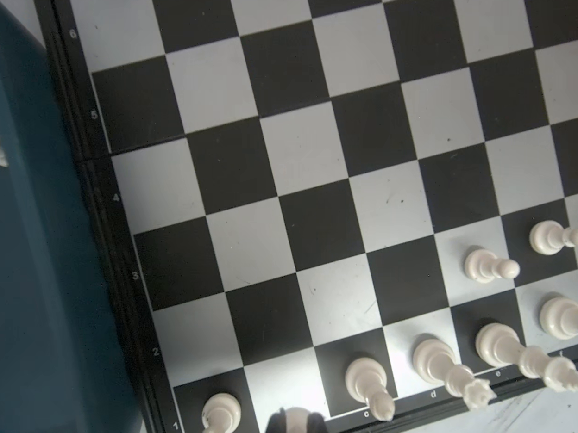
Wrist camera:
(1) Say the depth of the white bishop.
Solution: It's 0.144 m away.
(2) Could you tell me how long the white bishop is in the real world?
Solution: 0.030 m or so.
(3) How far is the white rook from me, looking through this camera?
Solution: It's 0.143 m away.
